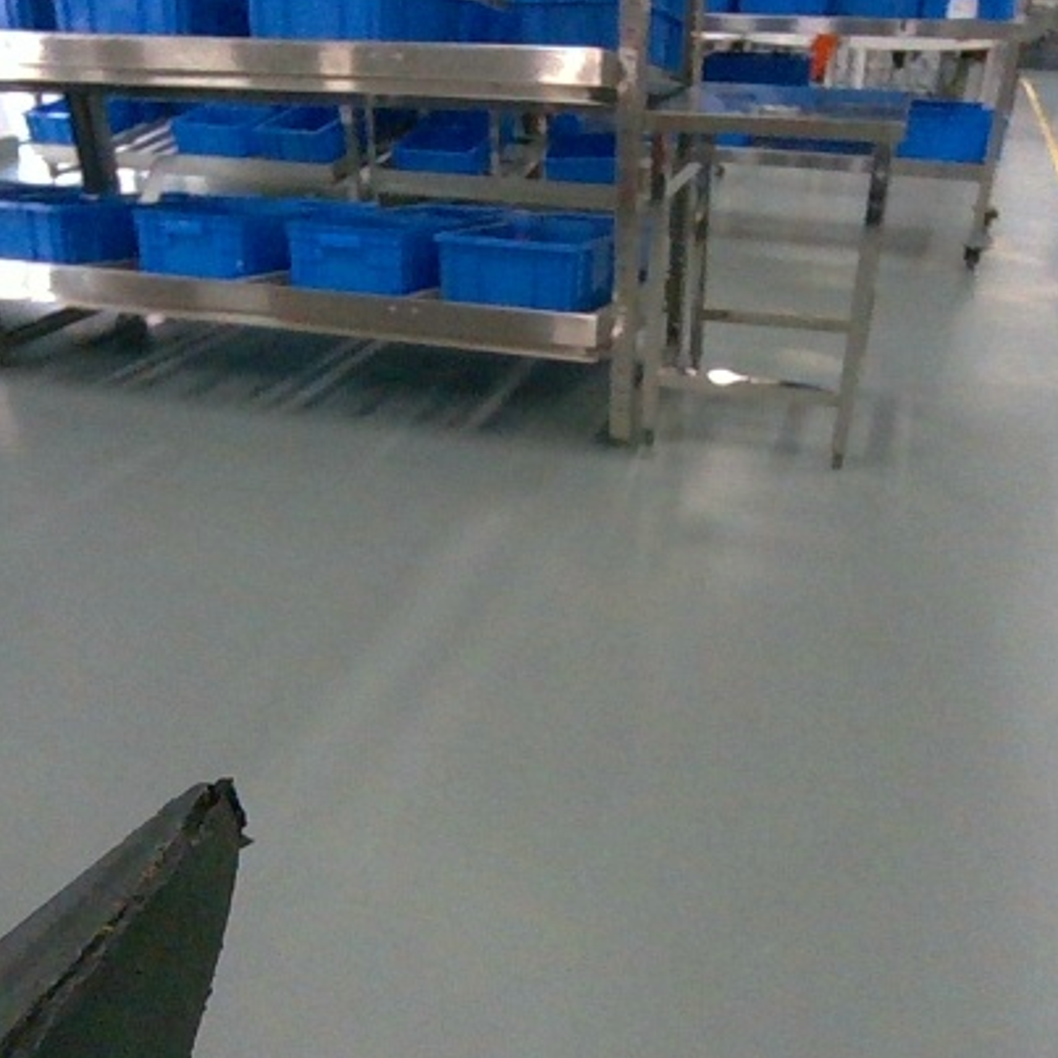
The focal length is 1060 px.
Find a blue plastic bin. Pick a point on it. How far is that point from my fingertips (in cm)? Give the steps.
Where the fingertips would meet: pixel (653, 818), depth ≈ 10.1 cm
Blue plastic bin: pixel (534, 258), depth ≈ 230.6 cm
Ahead = object depth - fingertip depth = 230.6 - 10.1 = 220.5 cm
Right of the fingertips ≈ -6.5 cm
Down from the fingertips ≈ -73.0 cm
Total distance = √(ahead² + right² + down²) = √(220.5² + (-6.5)² + (-73.0)²) = 232.4 cm
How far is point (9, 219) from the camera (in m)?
2.650
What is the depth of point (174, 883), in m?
0.084
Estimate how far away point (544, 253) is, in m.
2.290
